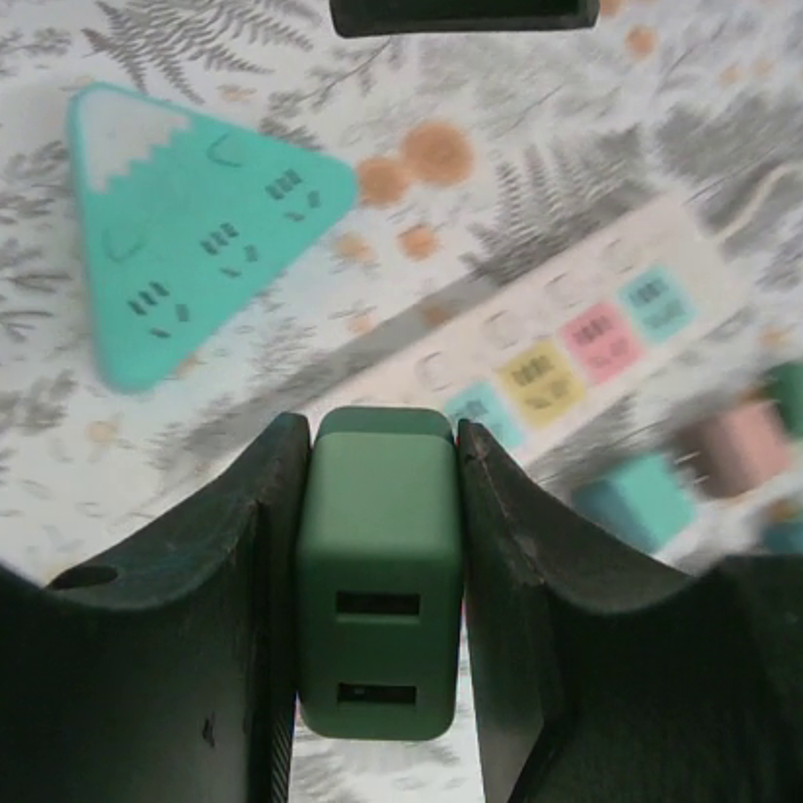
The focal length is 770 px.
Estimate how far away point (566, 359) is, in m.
0.377
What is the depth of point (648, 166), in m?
0.466
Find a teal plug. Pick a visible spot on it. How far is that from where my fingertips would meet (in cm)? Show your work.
Where the fingertips would meet: at (381, 433), depth ≈ 14.9 cm
Teal plug: at (379, 558), depth ≈ 10.8 cm
Forward = object depth - fingertip depth = 10.8 - 14.9 = -4.1 cm
Right of the fingertips ≈ -0.1 cm
Down from the fingertips ≈ 1.3 cm
Total distance = sqrt(forward^2 + right^2 + down^2) = sqrt((-4.1)^2 + (-0.1)^2 + 1.3^2) = 4.3 cm
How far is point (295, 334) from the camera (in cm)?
37.7
